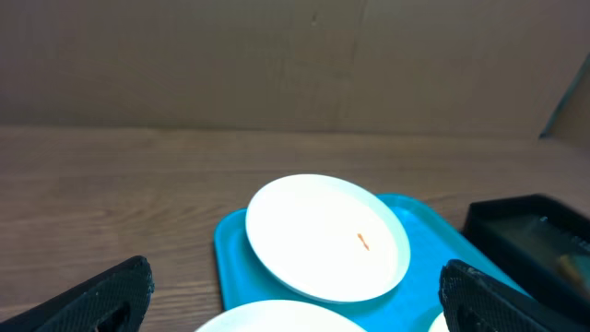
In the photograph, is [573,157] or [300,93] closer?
[300,93]

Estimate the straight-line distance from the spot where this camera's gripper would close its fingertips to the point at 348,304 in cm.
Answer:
22.0

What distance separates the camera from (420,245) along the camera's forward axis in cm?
37.8

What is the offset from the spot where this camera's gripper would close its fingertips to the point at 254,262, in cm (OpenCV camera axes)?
(-4.2, 6.6, 21.8)

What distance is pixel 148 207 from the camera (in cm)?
37.0

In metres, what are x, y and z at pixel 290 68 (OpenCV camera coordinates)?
(-0.010, -0.190, 0.579)

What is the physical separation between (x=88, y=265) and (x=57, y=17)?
15.66 inches

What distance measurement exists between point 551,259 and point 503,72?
20.43 inches

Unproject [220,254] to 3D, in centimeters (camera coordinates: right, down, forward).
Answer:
(-7.6, 8.8, 30.4)

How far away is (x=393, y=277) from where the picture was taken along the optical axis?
1.002 feet

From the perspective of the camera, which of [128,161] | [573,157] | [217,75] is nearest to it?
[128,161]

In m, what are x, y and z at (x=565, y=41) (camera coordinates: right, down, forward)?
(0.658, -0.306, 0.725)

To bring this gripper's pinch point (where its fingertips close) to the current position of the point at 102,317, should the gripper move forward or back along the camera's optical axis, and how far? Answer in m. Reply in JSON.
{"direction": "back", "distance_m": 0.022}

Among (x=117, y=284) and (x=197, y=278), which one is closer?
(x=117, y=284)

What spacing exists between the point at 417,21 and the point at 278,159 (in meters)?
0.397

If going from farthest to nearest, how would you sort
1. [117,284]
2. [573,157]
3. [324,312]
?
[573,157]
[324,312]
[117,284]

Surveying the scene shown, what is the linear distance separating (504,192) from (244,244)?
0.490m

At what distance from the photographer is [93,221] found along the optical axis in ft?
1.099

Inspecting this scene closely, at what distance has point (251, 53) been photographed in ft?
1.789

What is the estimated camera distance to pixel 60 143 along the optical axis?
1.546ft

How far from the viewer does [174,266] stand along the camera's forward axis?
29.9 centimetres

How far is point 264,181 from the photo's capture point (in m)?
0.460

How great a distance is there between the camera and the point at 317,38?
22.13 inches

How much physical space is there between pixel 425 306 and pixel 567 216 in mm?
315

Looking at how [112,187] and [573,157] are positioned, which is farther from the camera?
[573,157]

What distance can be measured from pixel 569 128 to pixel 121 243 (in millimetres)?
1126

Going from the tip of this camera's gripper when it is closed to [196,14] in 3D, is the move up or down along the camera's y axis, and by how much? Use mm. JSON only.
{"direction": "up", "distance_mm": 286}
